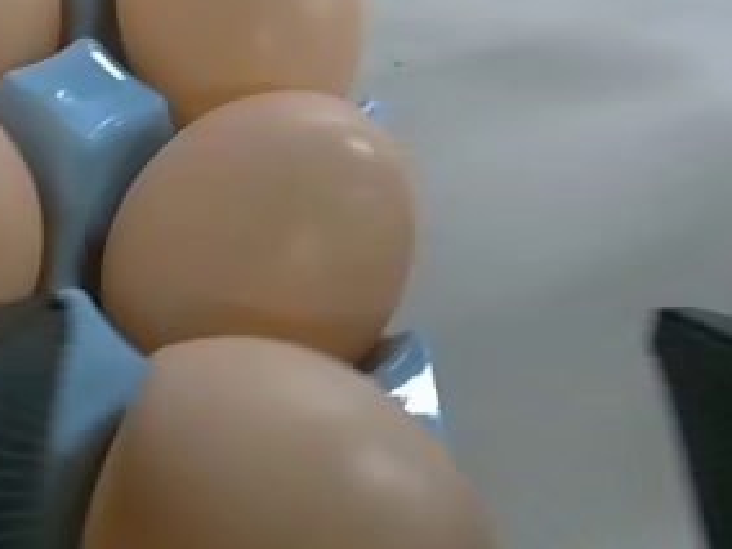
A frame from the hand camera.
Input: how far is it the spot at pixel column 426, row 452 to the spot at pixel column 212, row 181
Answer in inches.
Output: Approximately 1.6 inches.
Input: how far is it the spot at pixel column 179, row 248 to the spot at pixel column 243, row 375
Answer in inches.
Output: Approximately 0.9 inches.
Input: how far is it the spot at pixel column 292, row 377 to the spot at pixel column 78, row 382
Answer in inches.
Output: Approximately 0.9 inches.
Input: Report the depth value at the spot at pixel column 179, row 248. Answer in inches.
Output: Approximately 4.6 inches.
Input: Camera distance of the spot at pixel column 426, row 452? Answer in inches.
Output: Approximately 3.7 inches.
Input: the depth at the spot at pixel column 292, row 377? Answer in inches.
Output: Approximately 3.8 inches.
Input: At what distance from the camera does the spot at pixel column 78, row 382 appear? Answer in inches.
Output: Approximately 4.0 inches.
Input: Pick the nearer of the spot at pixel column 212, row 181 and the spot at pixel column 362, row 444.
Output: The spot at pixel column 362, row 444.
